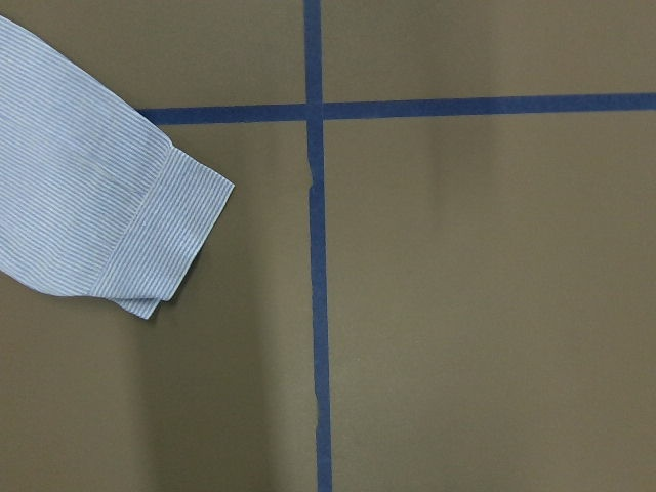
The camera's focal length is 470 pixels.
the spot at (110, 270) depth (from camera) (m) = 0.301
the spot at (112, 369) z-depth (m) = 0.312
sensor-to-spot at (121, 343) distance (m) = 0.310
camera range to the spot at (80, 437) (m) = 0.318
the spot at (37, 269) camera range (m) = 0.303
Euclidean distance the spot at (421, 69) to the spot at (121, 343) (m) = 0.257
spatial distance the spot at (80, 437) to the spot at (110, 270) (m) = 0.118
the spot at (95, 314) depth (m) = 0.308
